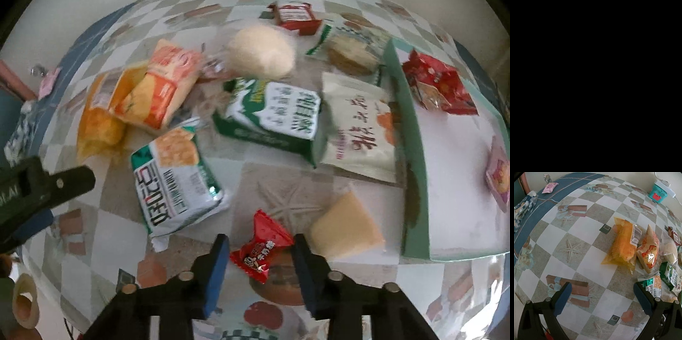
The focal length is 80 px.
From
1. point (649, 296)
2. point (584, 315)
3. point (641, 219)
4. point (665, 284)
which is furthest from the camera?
point (641, 219)

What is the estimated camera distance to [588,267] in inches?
5.93

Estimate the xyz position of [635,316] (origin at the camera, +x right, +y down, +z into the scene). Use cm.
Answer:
(8.5, 13.6, 12.7)

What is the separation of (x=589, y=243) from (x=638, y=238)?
9.7 cm

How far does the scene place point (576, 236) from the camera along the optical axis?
0.166 m

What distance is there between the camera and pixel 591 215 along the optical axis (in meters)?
0.184

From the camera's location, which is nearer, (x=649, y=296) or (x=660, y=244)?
(x=649, y=296)

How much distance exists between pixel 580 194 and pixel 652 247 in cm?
26.9

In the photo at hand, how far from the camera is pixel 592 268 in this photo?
0.151 metres

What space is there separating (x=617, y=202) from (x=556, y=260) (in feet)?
0.782

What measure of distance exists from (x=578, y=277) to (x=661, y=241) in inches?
8.58

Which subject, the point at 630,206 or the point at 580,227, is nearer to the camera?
the point at 580,227

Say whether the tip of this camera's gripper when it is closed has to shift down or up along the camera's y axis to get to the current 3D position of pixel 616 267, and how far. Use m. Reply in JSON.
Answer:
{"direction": "up", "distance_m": 0.019}

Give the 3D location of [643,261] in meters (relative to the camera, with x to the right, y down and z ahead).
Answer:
(0.088, 0.010, 0.136)

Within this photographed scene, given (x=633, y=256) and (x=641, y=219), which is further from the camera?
(x=641, y=219)

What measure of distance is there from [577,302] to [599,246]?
0.120 metres

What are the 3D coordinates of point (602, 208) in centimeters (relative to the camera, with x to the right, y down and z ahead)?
(1.0, -13.2, 19.4)

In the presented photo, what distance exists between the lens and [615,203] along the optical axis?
20.6 cm

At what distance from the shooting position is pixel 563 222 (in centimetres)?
17.4

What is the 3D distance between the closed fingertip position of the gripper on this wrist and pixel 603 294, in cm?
3.3

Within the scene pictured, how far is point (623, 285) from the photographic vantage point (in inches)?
5.73

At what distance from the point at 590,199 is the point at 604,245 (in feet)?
0.534

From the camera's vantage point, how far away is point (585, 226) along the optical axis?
174 mm

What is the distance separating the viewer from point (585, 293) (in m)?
0.137

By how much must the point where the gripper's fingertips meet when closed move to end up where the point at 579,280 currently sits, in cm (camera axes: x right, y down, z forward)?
(-4.1, 0.3, 1.5)

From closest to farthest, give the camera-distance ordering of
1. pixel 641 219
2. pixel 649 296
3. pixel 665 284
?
pixel 649 296
pixel 665 284
pixel 641 219

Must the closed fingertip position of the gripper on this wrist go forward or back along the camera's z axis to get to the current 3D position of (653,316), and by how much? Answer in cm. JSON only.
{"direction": "back", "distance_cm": 9.0}
